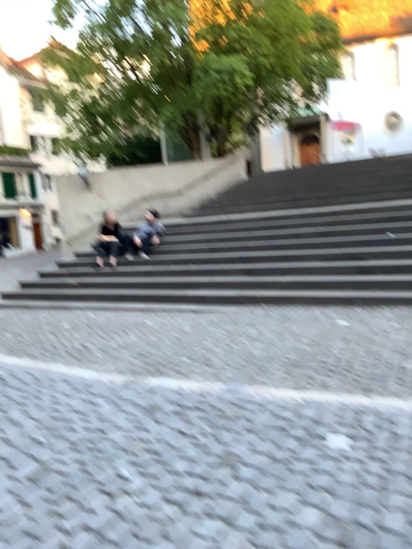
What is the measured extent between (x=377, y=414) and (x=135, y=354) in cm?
239

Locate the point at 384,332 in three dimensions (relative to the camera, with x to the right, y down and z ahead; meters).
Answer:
(1.77, 0.63, 4.52)

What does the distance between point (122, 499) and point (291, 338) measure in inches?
115

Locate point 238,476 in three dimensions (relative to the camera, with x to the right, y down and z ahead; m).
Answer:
(0.17, 1.05, 2.32)

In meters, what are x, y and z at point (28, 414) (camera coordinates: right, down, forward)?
(-1.34, 1.10, 3.44)

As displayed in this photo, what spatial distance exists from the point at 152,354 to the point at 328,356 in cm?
168

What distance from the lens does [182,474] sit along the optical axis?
2.37 m

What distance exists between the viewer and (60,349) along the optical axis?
476 cm

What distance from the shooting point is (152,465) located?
2.48 meters

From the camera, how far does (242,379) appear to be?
12.3 feet

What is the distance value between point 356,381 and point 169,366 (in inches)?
63.5

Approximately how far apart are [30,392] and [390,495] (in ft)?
9.62

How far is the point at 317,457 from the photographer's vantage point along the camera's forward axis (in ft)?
8.08

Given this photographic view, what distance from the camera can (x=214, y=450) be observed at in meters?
2.58

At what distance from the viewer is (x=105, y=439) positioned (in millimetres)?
2840

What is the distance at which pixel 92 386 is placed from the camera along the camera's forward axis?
3.81 meters

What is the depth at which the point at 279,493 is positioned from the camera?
2.14 meters
